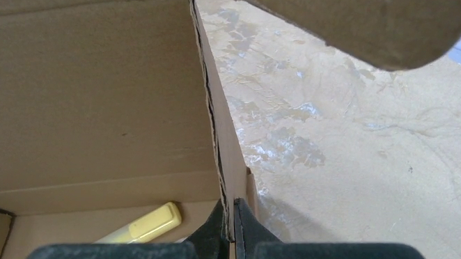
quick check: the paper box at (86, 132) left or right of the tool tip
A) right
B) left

B

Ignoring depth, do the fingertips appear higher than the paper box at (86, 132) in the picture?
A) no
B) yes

A

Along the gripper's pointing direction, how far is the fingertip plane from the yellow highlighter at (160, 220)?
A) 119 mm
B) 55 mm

B

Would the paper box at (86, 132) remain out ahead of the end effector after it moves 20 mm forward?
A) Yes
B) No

A

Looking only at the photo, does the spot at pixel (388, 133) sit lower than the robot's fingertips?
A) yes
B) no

B

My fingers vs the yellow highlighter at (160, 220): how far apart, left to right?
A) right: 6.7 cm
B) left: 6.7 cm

B

